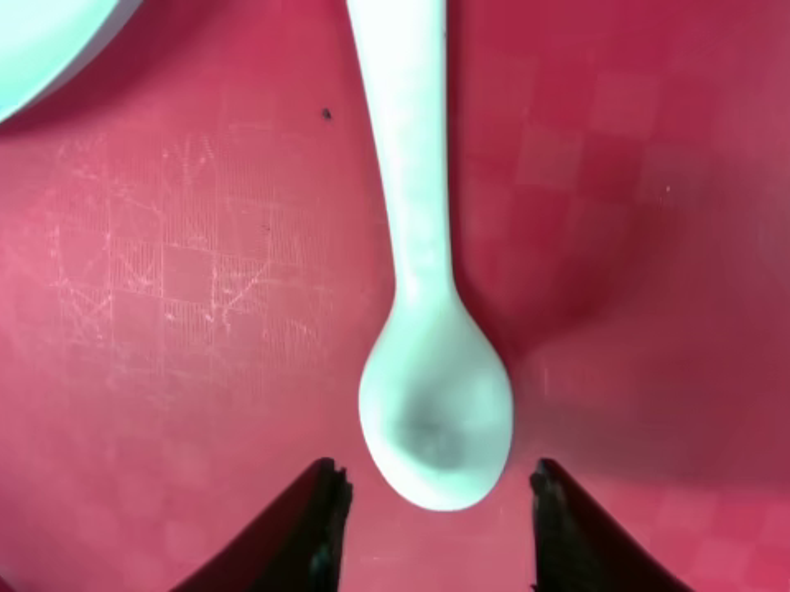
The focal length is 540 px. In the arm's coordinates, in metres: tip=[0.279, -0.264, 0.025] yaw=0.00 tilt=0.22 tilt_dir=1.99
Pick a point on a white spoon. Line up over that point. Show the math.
White spoon: at (433, 387)
Where the gripper would land: (445, 427)
Gap right in the image ≈ -0.003 m
Gap up in the image ≈ 0.010 m
Image right, in the arm's axes = (cos(yaw), sin(yaw)) = (cos(0.00), sin(0.00)) = (1.000, 0.000)
Image up, in the arm's axes = (-sin(yaw), cos(yaw)) = (0.000, 1.000)
Move = gap right * image right + gap up * image up = -0.003 * (1.000, 0.000) + 0.010 * (0.000, 1.000) = (-0.003, 0.010) m
New position = tip + move = (0.279, -0.264) + (-0.003, 0.010) = (0.276, -0.254) m
Distance to move = sqrt((-0.003)^2 + 0.010^2) = 0.010 m
Lined up already (within 0.02 m)? 0.010 < 0.02, so yes
